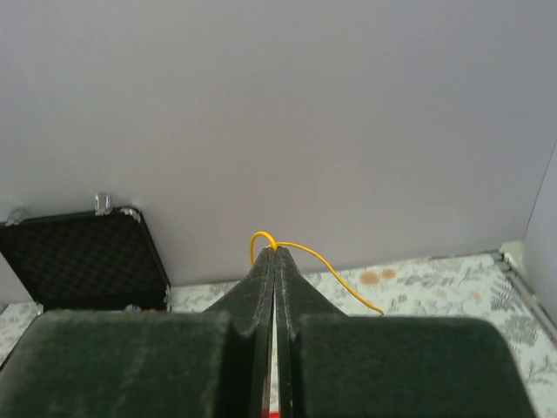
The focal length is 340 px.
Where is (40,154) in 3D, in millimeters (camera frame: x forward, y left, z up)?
(577, 406, 99)

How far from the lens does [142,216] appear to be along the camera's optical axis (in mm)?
632

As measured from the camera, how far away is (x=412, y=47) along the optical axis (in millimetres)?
483

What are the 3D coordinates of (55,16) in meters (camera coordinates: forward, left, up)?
(0.457, 0.302, 0.264)

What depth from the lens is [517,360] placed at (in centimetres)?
52.3

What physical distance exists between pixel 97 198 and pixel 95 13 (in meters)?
0.299

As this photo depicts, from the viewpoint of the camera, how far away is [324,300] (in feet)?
0.286

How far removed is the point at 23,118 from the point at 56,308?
15.87 inches

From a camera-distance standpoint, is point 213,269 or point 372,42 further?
point 213,269

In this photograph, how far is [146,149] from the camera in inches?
22.45

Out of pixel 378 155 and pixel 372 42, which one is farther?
pixel 378 155

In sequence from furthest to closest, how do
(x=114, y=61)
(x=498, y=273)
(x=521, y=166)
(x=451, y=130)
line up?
(x=498, y=273)
(x=521, y=166)
(x=451, y=130)
(x=114, y=61)

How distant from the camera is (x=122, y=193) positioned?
62.1 cm

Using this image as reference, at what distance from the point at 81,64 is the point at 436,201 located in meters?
0.634

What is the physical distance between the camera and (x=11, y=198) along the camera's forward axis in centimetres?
63.2

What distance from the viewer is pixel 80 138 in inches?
22.01

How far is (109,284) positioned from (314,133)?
516 millimetres

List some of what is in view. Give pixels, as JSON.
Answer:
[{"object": "thin yellow cable", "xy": [343, 282]}]
